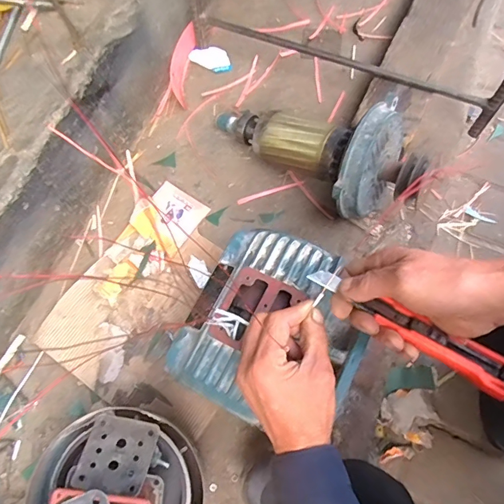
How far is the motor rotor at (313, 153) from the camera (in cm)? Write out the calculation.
Endpoints: (217, 128), (398, 113)
Actual size ≈ 26.8 cm
Size in pixels = √((398 - 217)² + (128 - 113)²) = 182 px
Focal length ≈ 420 px
Distance from the camera = focal length × actual size / size in pixels = 420 × 26.8 / 182 = 61.8 cm
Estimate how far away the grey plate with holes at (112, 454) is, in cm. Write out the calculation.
Endpoints: (125, 417), (106, 493)
Actual size ≈ 9.0 cm
Size in pixels = √((125 - 106)² + (493 - 417)²) = 78 px
Distance from the camera = focal length × actual size / size in pixels = 420 × 9.0 / 78 = 48.5 cm
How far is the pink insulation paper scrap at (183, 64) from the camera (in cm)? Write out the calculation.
Endpoints: (191, 21), (179, 103)
Actual size ≈ 14.6 cm
Size in pixels = √((191 - 179)² + (103 - 21)²) = 83 px
Distance from the camera = focal length × actual size / size in pixels = 420 × 14.6 / 83 = 73.9 cm
